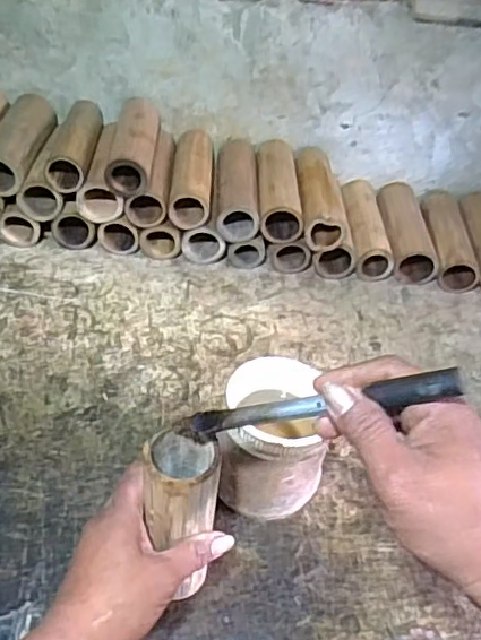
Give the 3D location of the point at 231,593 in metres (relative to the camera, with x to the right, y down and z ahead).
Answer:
(-0.008, 0.233, 0.562)

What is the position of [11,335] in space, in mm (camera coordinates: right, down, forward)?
(-265, 18, 750)

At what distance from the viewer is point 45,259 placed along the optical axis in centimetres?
84.9

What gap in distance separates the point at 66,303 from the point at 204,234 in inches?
7.96

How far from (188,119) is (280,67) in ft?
0.485

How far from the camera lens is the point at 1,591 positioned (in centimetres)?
54.7

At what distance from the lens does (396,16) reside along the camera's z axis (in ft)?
2.796

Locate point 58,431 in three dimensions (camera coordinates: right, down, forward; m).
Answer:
(-0.185, 0.113, 0.662)

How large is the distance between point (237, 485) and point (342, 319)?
0.312 meters

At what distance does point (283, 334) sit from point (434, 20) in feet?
1.493

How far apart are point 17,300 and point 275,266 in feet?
1.108

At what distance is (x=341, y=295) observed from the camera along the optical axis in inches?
34.29

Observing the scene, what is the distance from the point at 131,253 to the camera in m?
0.872

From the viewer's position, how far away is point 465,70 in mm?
876

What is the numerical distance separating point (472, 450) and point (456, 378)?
0.039 m

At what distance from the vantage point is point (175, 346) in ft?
2.498

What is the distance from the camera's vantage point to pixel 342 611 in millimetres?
559

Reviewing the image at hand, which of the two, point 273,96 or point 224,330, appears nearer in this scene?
point 224,330

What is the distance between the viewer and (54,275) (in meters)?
0.831

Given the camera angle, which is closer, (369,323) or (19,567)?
(19,567)

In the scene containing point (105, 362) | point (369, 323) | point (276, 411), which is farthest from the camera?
point (369, 323)

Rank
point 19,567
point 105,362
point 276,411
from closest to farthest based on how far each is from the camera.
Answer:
point 276,411 → point 19,567 → point 105,362
